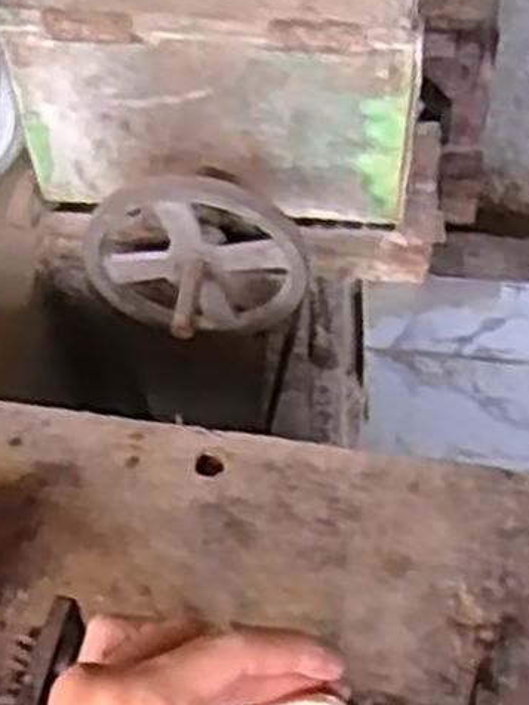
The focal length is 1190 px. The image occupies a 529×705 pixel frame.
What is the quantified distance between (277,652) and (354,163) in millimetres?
758

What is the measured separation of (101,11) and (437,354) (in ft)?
3.176

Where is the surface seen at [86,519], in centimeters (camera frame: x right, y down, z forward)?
(-11.7, 10.9, 76.9)

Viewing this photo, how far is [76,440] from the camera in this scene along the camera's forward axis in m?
0.806

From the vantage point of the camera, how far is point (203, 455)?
0.797 m

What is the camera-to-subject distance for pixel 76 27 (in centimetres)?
98.5

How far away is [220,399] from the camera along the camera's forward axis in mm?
1267

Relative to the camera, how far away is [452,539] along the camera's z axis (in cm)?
74.4

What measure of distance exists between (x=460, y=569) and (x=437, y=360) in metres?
1.103

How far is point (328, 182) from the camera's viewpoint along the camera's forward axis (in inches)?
43.42

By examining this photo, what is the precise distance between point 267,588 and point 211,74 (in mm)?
479

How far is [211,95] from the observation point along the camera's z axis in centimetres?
103.8

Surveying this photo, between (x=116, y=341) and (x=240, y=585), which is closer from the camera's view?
(x=240, y=585)

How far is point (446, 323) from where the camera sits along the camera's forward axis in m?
1.778

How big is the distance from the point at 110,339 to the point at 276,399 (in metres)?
0.188

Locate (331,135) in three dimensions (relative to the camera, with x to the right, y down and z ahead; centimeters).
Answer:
(5.8, -19.2, 106.2)

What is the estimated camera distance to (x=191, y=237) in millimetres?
1058

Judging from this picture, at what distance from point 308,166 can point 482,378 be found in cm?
82.5

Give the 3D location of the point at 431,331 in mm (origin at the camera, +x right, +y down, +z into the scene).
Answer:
(250, -31, 1793)
